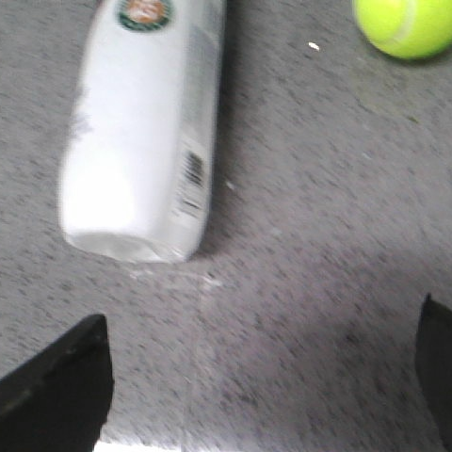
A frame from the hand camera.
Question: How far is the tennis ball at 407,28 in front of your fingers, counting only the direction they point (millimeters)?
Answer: 182

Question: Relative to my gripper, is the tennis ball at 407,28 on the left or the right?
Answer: right

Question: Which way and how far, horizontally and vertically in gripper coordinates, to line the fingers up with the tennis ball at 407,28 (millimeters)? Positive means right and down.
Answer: 80, -77

